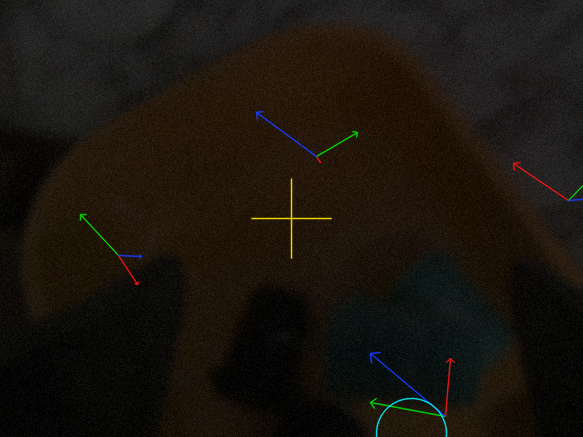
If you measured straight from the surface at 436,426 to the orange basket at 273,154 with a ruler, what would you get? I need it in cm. 13.7 centimetres
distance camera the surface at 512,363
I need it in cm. 23.3 centimetres
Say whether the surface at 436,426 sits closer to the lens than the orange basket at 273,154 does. yes
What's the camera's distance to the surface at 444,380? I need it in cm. 19.8 centimetres
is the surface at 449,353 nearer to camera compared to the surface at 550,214 yes
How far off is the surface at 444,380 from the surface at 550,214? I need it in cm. 9.9 centimetres
